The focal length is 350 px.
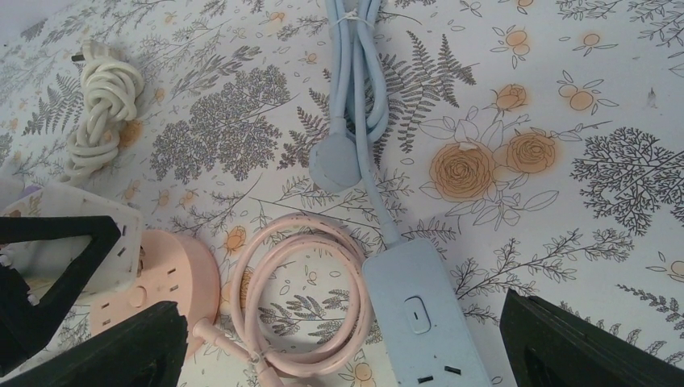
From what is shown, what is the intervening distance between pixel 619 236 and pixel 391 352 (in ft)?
0.442

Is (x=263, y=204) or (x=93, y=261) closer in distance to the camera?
(x=93, y=261)

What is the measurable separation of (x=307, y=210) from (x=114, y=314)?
16.3cm

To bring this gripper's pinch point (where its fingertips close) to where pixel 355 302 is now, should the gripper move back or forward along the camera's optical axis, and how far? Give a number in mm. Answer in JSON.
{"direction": "forward", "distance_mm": 122}

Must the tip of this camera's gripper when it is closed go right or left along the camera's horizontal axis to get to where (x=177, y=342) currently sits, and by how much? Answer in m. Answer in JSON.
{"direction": "left", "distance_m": 0.046}

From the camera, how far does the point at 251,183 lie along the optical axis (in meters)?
0.278

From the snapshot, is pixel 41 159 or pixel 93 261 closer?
pixel 93 261

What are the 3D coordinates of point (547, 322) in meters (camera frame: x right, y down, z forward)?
(0.047, 0.029, 0.079)

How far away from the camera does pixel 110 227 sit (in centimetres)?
20.8

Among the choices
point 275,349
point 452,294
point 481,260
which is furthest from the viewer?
point 275,349

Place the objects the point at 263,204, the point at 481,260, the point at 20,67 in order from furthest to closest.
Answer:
the point at 20,67, the point at 263,204, the point at 481,260

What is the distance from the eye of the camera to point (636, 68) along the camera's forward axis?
0.200m

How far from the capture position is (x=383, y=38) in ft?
0.888

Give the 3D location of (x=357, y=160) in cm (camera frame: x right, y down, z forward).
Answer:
(0.9, -2.4, 22.9)

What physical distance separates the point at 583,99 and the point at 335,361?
0.703ft

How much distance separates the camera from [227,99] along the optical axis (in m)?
0.314

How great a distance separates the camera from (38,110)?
0.432 metres

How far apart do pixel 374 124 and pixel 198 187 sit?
164 mm

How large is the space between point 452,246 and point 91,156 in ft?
1.084

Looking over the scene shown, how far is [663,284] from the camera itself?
0.169m

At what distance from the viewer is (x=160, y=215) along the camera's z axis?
30.5 cm

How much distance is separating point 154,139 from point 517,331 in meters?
0.348

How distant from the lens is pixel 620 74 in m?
0.202

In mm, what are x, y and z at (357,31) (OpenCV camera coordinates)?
(10, -120, 252)

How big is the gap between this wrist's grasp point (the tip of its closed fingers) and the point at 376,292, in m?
0.099

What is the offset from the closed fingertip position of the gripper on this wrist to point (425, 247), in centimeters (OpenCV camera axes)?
(4.3, -0.6, 9.3)

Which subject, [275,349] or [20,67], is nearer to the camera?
[275,349]
